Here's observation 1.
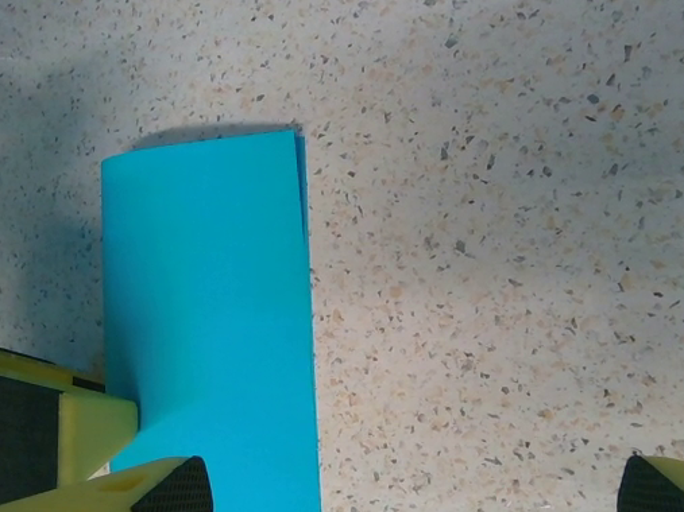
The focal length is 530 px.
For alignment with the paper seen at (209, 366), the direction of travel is left.
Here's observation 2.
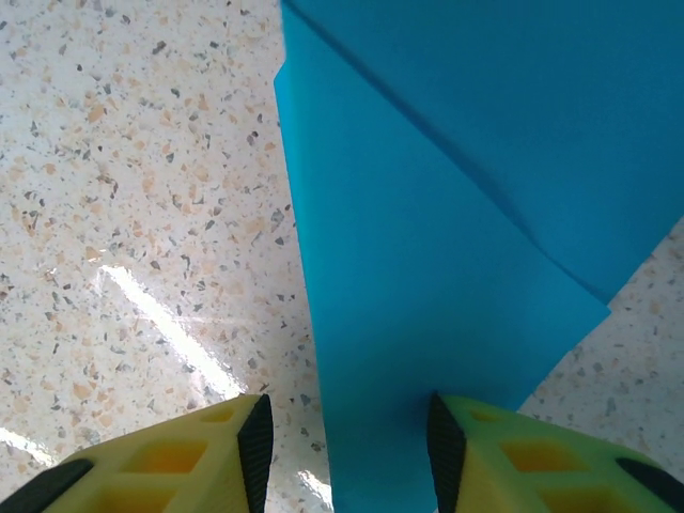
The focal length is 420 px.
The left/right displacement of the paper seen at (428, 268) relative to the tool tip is 0.7 inches to the right.
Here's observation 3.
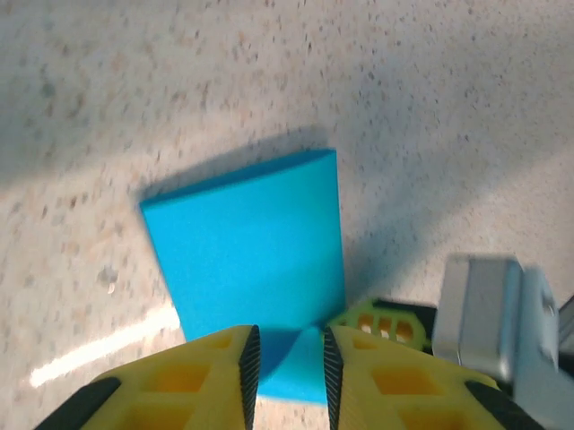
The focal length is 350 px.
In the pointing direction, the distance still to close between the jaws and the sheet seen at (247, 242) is 2.9 inches.
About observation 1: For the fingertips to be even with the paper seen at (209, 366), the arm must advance 4.1 inches.
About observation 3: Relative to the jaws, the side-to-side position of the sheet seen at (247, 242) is 0.8 inches to the left.
